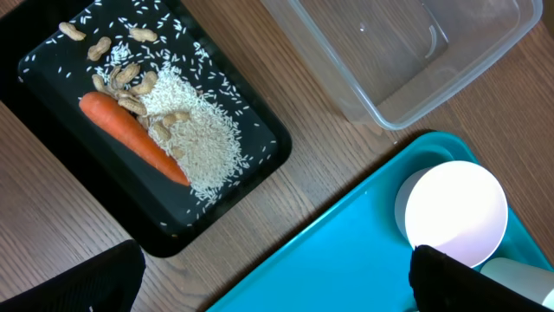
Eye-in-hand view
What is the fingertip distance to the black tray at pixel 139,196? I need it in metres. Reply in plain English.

Roughly 0.263 meters.

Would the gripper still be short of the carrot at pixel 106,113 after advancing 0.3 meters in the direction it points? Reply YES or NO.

NO

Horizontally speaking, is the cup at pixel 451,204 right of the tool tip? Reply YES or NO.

YES

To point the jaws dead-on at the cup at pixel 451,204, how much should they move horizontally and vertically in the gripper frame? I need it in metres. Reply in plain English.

It's 0.207 meters right and 0.125 meters down in the gripper's frame.

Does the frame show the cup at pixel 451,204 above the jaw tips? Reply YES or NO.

YES.

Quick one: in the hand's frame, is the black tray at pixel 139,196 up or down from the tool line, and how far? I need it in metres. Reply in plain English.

Move 0.104 meters down.

